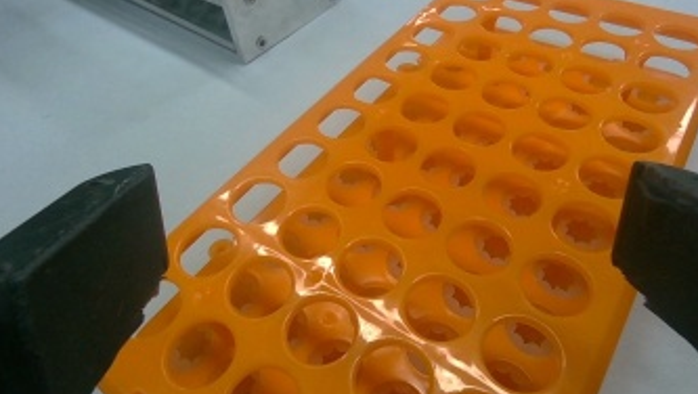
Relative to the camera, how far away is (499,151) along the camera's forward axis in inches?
6.00

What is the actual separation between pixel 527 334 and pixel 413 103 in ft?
0.309

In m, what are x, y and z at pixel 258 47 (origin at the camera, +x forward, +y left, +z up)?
(0.288, 0.057, 0.096)

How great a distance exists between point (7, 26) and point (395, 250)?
38.7cm

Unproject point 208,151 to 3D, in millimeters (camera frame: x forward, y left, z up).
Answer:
(239, 73, 24)

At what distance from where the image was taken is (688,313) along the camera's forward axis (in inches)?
2.81

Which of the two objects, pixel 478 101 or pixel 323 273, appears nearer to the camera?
pixel 323 273

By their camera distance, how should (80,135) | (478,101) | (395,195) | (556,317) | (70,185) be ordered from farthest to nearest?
(80,135) > (70,185) > (478,101) > (395,195) > (556,317)

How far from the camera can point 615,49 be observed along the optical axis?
0.188m

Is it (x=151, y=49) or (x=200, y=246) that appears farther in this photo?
(x=151, y=49)

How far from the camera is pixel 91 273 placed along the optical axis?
0.218ft

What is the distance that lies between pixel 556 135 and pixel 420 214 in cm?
5.7

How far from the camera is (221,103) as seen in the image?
0.265 metres

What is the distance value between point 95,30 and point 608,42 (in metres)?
0.338

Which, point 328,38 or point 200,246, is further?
point 328,38

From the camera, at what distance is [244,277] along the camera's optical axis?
0.135 meters

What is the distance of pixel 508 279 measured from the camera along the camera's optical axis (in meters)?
0.124

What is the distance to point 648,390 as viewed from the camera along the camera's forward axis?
0.149 m

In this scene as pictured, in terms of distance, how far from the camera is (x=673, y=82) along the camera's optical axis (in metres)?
0.164

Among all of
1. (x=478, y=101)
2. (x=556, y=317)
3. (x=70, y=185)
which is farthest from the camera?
(x=70, y=185)

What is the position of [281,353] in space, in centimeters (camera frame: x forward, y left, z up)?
(11.8, 1.7, -4.0)

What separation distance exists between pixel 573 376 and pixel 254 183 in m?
0.109

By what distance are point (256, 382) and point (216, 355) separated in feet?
0.046
